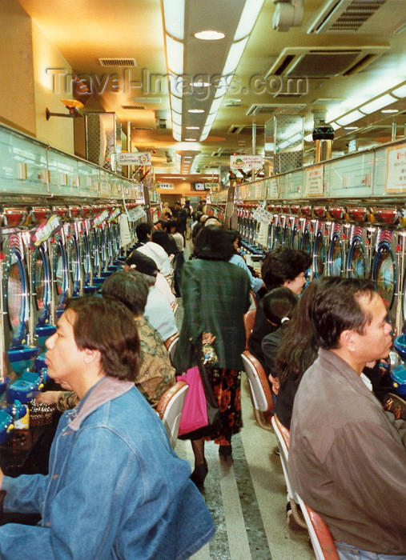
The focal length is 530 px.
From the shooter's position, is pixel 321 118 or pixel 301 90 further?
pixel 321 118

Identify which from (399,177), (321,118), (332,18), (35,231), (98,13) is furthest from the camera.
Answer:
(321,118)

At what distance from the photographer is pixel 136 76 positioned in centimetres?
782

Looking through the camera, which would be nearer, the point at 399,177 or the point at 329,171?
the point at 399,177

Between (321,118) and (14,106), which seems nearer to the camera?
(14,106)

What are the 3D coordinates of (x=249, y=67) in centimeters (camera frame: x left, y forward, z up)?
(-63, 723, 289)

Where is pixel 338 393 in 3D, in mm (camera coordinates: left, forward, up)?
(-423, 1666, -354)

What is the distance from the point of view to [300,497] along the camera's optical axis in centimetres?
172

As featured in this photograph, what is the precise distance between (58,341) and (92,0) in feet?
14.5

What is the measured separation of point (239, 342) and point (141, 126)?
390 inches

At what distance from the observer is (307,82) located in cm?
779

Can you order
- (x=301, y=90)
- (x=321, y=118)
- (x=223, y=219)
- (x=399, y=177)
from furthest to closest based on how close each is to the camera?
(x=223, y=219) > (x=321, y=118) > (x=301, y=90) > (x=399, y=177)

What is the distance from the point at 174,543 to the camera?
1.43 m

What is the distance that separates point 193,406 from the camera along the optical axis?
3.25 metres

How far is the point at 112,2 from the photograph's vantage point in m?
5.02

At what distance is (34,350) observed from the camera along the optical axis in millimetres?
3311

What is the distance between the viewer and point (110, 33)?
589 centimetres

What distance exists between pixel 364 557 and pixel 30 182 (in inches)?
114

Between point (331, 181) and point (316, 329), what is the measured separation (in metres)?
3.05

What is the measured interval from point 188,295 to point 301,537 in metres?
1.62

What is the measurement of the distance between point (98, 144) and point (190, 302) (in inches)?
224

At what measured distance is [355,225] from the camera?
4.09 m

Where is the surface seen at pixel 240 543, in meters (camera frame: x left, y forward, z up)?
(-0.21, 3.03, -1.50)
